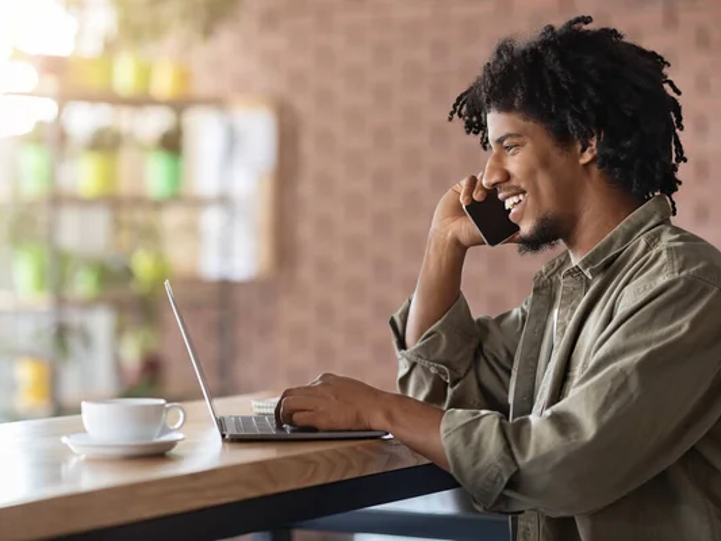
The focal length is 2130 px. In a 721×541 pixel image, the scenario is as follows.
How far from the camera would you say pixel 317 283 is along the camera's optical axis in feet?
27.6

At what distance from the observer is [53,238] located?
25.0ft

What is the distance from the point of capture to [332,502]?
2.62m

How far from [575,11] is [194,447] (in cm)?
493

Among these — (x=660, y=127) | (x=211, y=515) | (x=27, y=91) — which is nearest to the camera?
(x=211, y=515)

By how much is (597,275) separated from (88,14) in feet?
18.8

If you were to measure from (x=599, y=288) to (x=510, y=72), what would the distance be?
1.28 feet

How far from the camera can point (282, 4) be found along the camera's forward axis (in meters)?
8.52

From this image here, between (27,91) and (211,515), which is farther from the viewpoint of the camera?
(27,91)

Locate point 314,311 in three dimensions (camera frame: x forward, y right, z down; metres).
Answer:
(8.43, -0.18, 0.16)

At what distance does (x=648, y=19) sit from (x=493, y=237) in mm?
3790

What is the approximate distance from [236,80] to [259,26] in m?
0.27

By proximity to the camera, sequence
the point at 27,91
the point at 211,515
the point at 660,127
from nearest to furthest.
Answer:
1. the point at 211,515
2. the point at 660,127
3. the point at 27,91

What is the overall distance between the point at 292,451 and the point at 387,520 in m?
1.24

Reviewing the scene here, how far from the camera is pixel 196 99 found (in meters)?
8.06

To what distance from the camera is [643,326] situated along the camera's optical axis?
267 centimetres

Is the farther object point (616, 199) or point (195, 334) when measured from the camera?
point (195, 334)

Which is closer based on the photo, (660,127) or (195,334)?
(660,127)

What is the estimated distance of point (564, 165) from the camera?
314 centimetres

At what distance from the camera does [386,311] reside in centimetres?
816

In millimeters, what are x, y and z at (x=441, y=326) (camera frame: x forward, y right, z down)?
(3487, 133, 92)

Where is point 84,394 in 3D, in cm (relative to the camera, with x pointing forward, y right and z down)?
(779, -101, 45)

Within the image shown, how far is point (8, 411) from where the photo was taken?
7.50 meters
